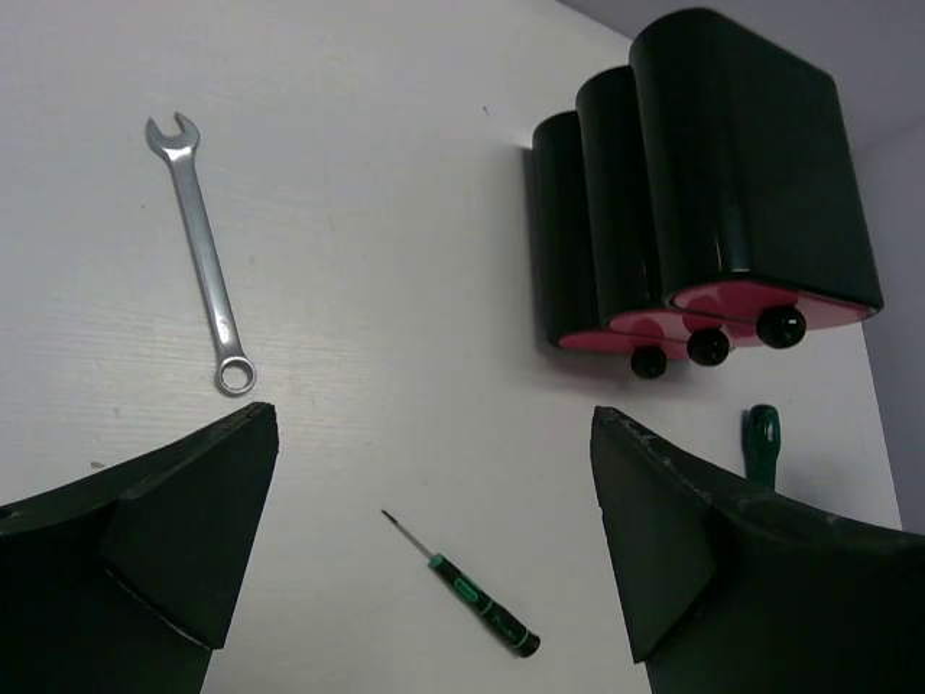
**How far away along the pointing direction is the wrench @ <178, 151> from the gripper fingertips? Measure in centimeters.**
24.8

**Report fingertip-to-thin screwdriver @ <502, 622> range. Measure in centimeters.**
29.5

**The wrench @ <178, 151> sideways from the fingers: how far? Measure in centimeters. Count right as positive.**
-17.3

